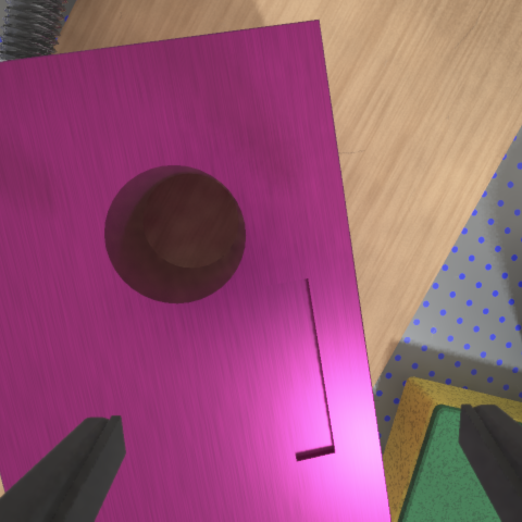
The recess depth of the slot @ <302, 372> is 3 millimetres.
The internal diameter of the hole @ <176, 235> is 43 millimetres.
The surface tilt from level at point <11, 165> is 0°.
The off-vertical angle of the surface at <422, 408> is 0°.
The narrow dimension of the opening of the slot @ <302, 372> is 14 millimetres.
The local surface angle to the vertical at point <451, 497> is 90°.
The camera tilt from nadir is 9°.
